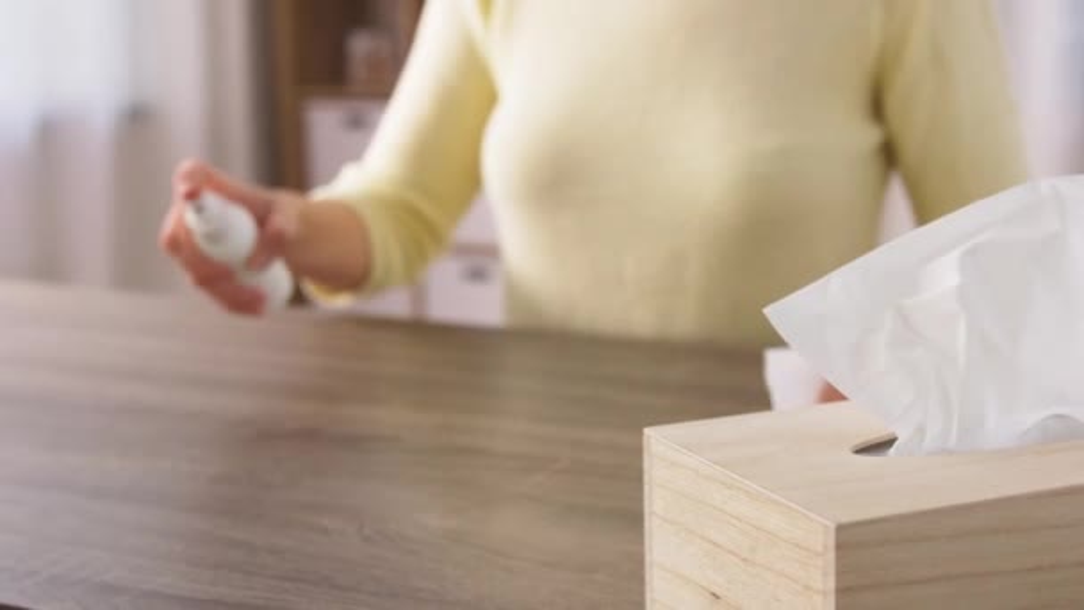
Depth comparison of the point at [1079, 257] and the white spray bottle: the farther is the white spray bottle.
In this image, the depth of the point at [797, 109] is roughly 5.9 ft.
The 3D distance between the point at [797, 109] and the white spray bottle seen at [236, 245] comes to 1.3 ft.
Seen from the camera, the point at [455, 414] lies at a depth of 5.1 ft.
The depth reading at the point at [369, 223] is 6.3 ft.
